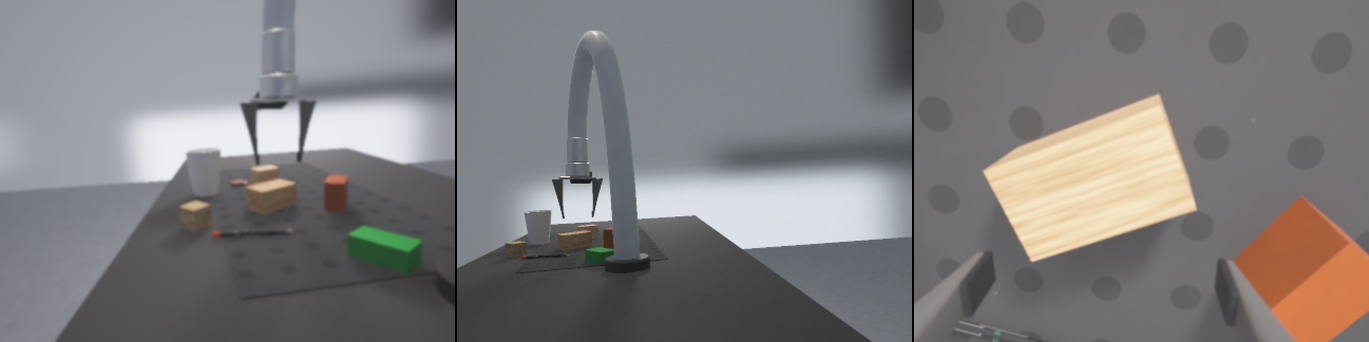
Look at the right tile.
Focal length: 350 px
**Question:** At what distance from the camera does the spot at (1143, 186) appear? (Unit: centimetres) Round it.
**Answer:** 14 centimetres.

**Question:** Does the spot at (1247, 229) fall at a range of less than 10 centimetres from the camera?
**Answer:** Nope

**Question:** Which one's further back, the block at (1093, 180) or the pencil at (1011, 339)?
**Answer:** Looks like the pencil.

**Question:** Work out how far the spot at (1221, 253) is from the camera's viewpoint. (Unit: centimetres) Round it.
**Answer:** Close to 20 centimetres.

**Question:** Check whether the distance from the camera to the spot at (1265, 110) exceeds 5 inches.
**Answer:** Yep

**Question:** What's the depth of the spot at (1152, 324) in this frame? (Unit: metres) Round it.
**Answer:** Depth: 0.21 metres.

